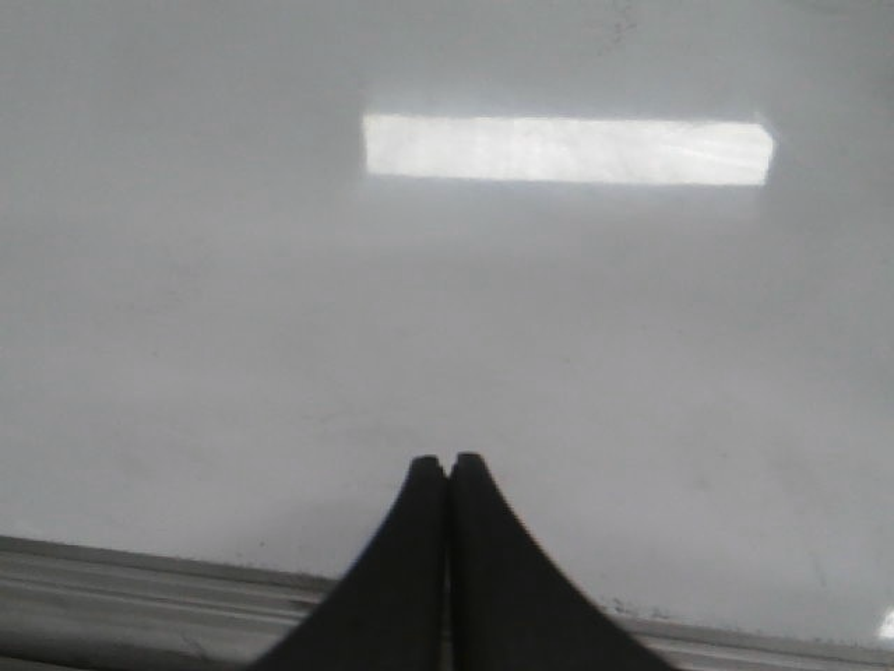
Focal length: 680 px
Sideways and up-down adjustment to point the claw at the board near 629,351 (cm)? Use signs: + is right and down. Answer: [4.2, -0.7]
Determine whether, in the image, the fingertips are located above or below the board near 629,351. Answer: below
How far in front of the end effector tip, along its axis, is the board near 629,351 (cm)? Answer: 5.1
